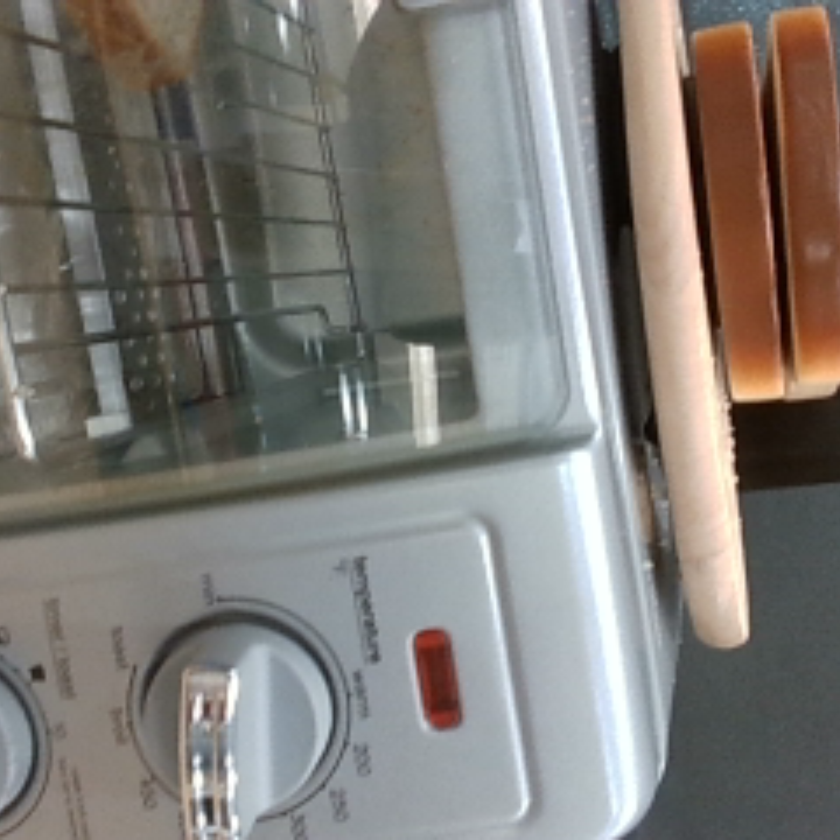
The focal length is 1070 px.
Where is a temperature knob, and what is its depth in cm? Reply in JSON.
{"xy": [236, 705], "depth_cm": 19.0}
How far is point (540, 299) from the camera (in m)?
0.20
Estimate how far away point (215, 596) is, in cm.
20.6
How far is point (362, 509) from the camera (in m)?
0.20
